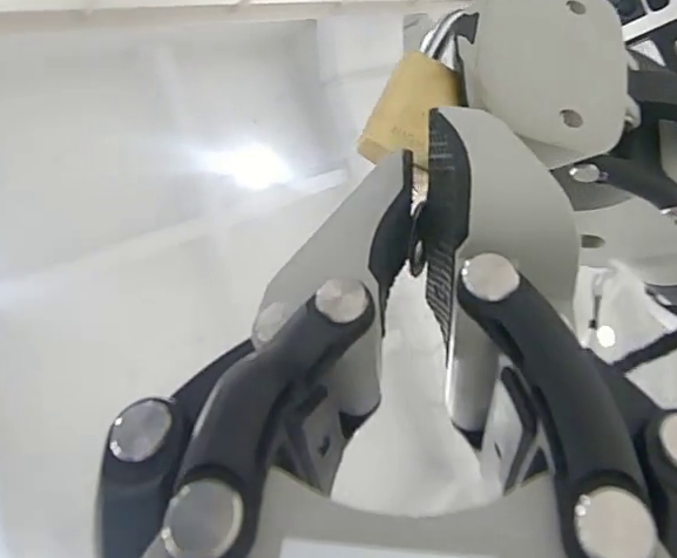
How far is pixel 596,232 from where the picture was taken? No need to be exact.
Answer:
The estimated depth of pixel 596,232 from the camera is 19cm.
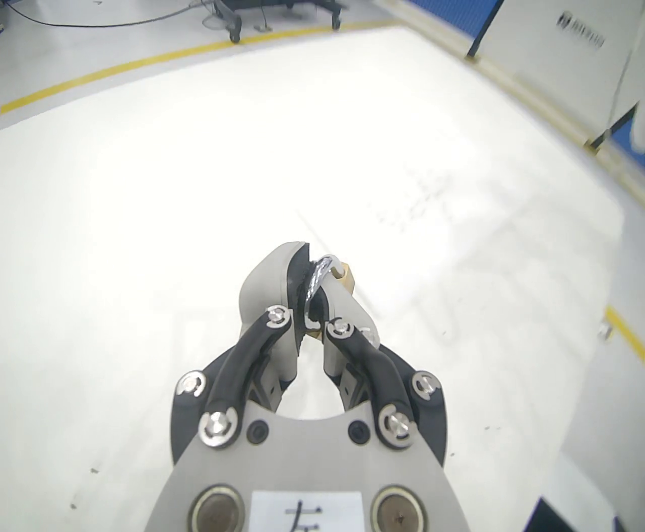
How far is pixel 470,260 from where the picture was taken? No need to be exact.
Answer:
The estimated depth of pixel 470,260 from the camera is 26cm.
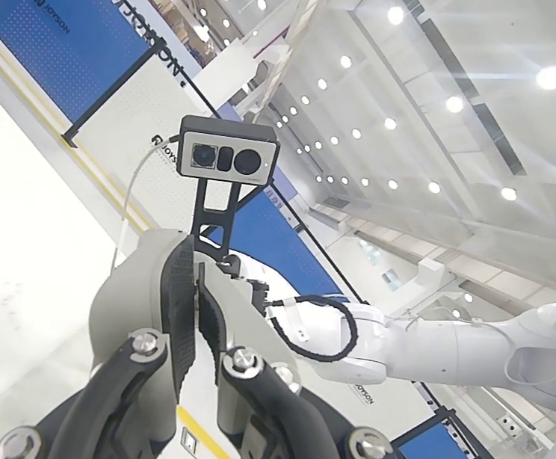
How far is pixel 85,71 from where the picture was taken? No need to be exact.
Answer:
The estimated depth of pixel 85,71 from the camera is 282cm.
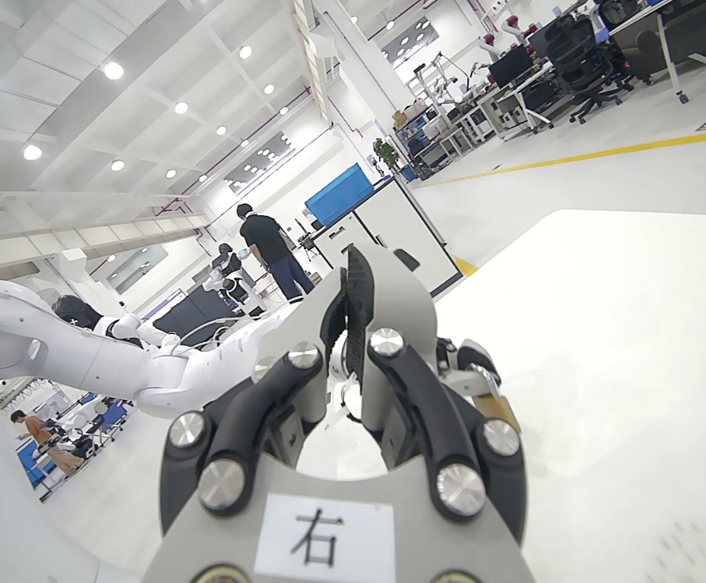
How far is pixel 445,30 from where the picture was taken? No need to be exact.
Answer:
The estimated depth of pixel 445,30 from the camera is 610cm.
